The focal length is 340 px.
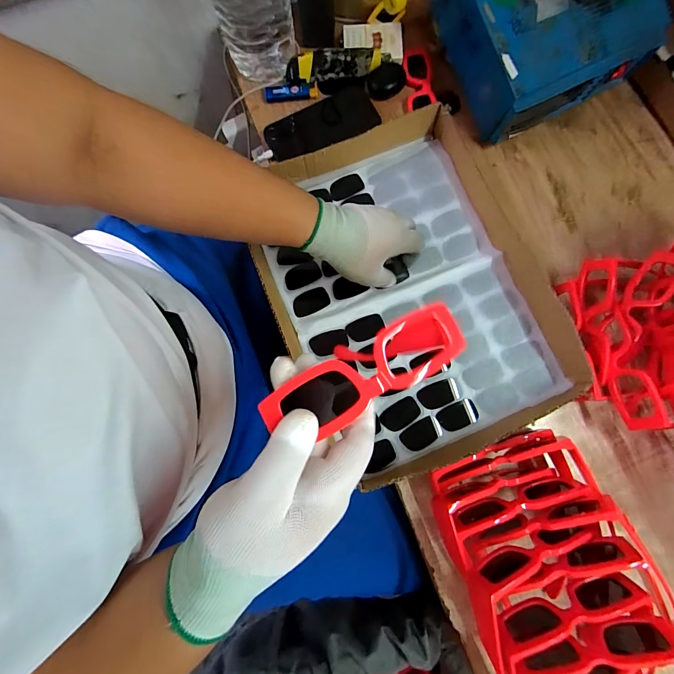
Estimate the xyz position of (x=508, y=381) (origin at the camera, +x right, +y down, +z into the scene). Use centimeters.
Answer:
(21.7, 5.6, 43.5)

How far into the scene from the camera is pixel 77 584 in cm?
21.0

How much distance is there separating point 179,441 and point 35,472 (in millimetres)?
93

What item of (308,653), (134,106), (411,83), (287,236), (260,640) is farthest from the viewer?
(411,83)

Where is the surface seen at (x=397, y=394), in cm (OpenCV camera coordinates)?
(7.7, 7.2, 43.5)

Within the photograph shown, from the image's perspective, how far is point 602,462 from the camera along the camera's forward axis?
0.427 m

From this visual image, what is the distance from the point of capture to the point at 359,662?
0.384m

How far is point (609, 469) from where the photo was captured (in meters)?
0.427

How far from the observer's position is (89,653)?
0.204 metres

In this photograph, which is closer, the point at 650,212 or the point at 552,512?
the point at 552,512

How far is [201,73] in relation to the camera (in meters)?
0.645

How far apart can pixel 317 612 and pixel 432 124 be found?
0.720m

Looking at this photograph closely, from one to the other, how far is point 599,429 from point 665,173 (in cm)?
39.2

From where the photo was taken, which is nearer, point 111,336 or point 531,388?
point 111,336

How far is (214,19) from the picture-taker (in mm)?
566

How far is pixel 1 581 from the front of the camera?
0.601ft

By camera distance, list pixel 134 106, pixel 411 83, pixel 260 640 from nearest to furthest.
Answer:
pixel 134 106 → pixel 260 640 → pixel 411 83

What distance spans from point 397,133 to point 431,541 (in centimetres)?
52.6

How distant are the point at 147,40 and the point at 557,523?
2.857 feet

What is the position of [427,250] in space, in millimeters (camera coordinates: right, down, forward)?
(126, -120, 478)

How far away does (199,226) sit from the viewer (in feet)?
1.116

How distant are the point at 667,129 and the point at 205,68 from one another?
762mm

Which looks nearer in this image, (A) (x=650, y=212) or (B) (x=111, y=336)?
(B) (x=111, y=336)
